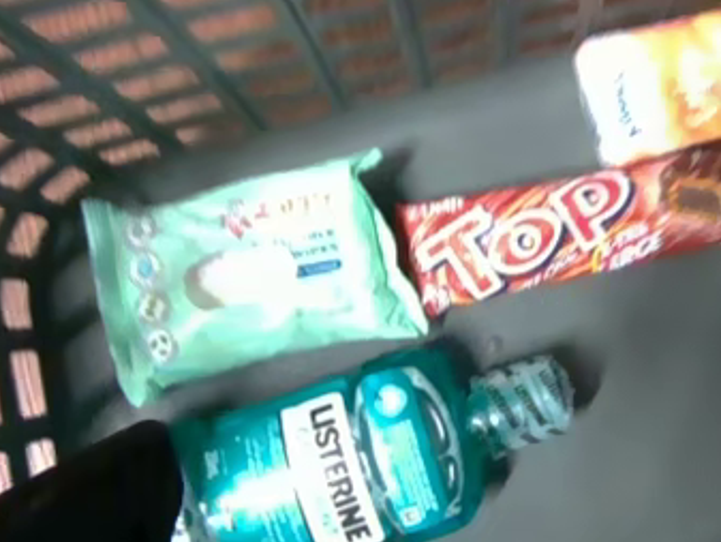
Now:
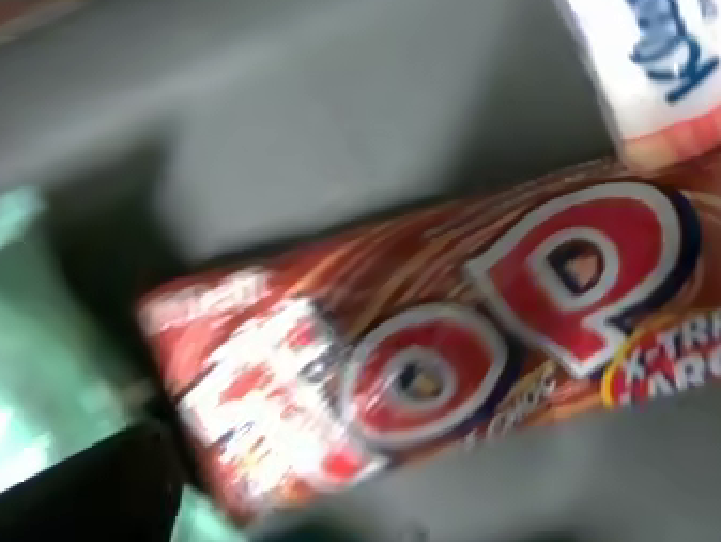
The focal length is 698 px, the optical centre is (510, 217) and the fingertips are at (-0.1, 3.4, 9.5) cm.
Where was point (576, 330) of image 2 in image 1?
[587, 226]
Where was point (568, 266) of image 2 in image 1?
[588, 196]
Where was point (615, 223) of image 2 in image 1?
[606, 182]
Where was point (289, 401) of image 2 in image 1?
[465, 251]
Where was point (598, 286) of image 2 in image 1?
[598, 204]
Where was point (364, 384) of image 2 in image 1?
[502, 242]
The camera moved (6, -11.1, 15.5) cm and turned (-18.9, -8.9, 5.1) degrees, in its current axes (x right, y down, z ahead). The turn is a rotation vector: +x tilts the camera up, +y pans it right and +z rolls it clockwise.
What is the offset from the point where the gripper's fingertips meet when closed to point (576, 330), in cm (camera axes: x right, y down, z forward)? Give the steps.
Same point in image 1: (587, 226)
Lens distortion: small
Corrected for the turn = (587, 226) rotated by (18.9, 8.9, -5.1) degrees = (698, -29)
Disparity in y = -29 - 330 = -359 px
Pixels from centre = -29 - 217 = -246 px
Depth = (focal length · move down - pixels from centre · move ahead) / disparity = (698 · (-11.1) - (-246) · 15.5) / (-359) = (-7747.8 - (-3813)) / (-359) = -3934.8 / (-359) = 11.0 cm
Right of the camera = (x - centre x) · depth / focal length = (576 - 510) · 11.0 / 698 = 1.0 cm
Down from the camera = (y - centre y) · depth / focal length = (330 - 217) · 11.0 / 698 = 1.8 cm
From the fingertips = (right, down, depth) - fingertips = (1.0, 1.8, 11.0) - (-0.1, 3.4, 9.5) = (1.1, -1.6, 1.5) cm
Between the fingers? no
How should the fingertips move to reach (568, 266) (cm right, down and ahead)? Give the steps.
Same point in image 1: (588, 196)
Lens distortion: small
Corrected for the turn = (588, 196) rotated by (18.9, 8.9, -5.1) degrees = (698, -64)
Disparity in y = -64 - 266 = -330 px
Pixels from centre = -64 - 217 = -281 px
Depth = (focal length · move down - pixels from centre · move ahead) / disparity = (698 · (-11.1) - (-281) · 15.5) / (-330) = (-7747.8 - (-4355.5)) / (-330) = -3392.3 / (-330) = 10.3 cm
Right of the camera = (x - centre x) · depth / focal length = (568 - 510) · 10.3 / 698 = 0.9 cm
Down from the camera = (y - centre y) · depth / focal length = (266 - 217) · 10.3 / 698 = 0.7 cm
From the fingertips = (right, down, depth) - fingertips = (0.9, 0.7, 10.3) - (-0.1, 3.4, 9.5) = (1.0, -2.7, 0.8) cm
Between the fingers? no
